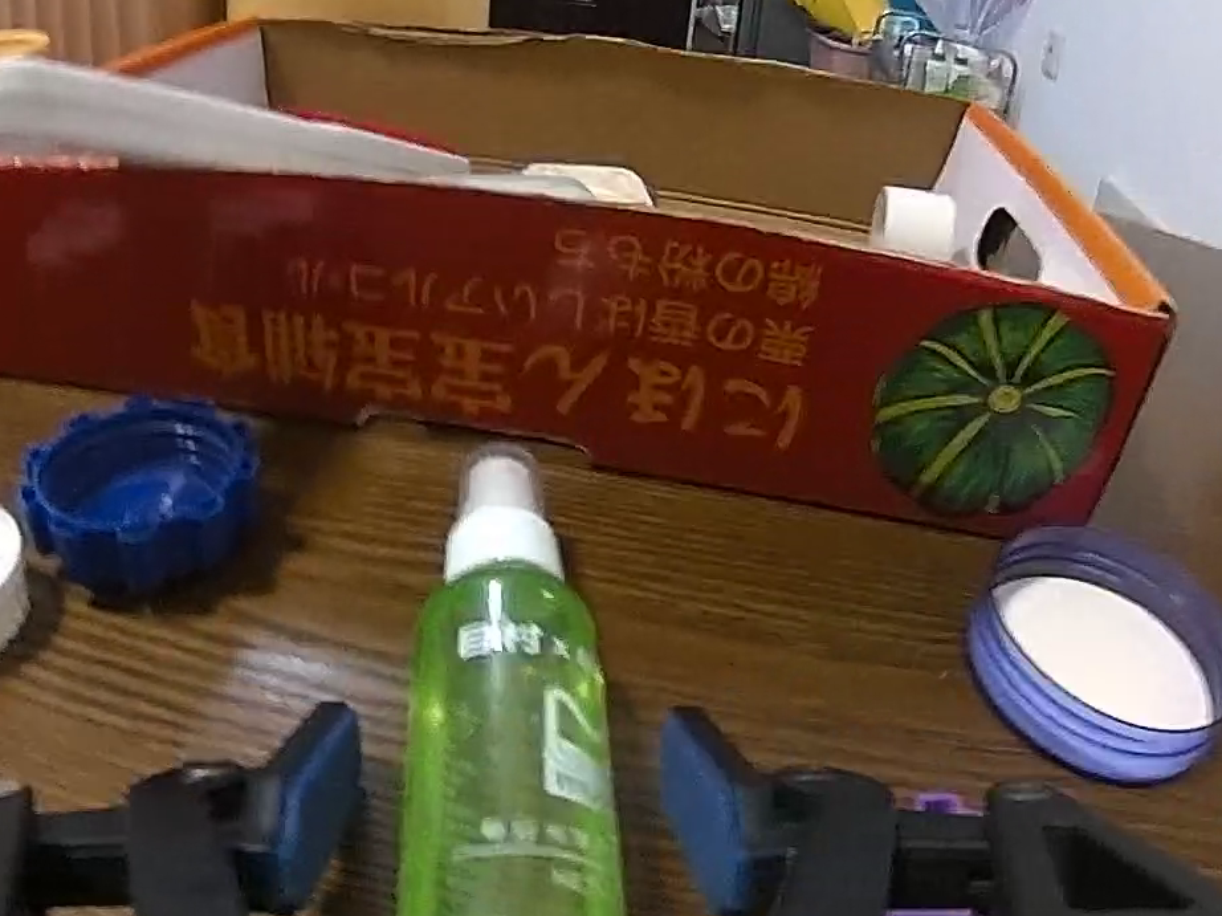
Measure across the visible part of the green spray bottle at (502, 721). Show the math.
True size ≈ 2.7 cm
Opposite edges: (410, 721), (606, 721)
Apparent size = 606 − 410 = 196 px
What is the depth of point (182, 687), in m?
0.181
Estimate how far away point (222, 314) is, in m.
0.239
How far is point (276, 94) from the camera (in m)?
0.428
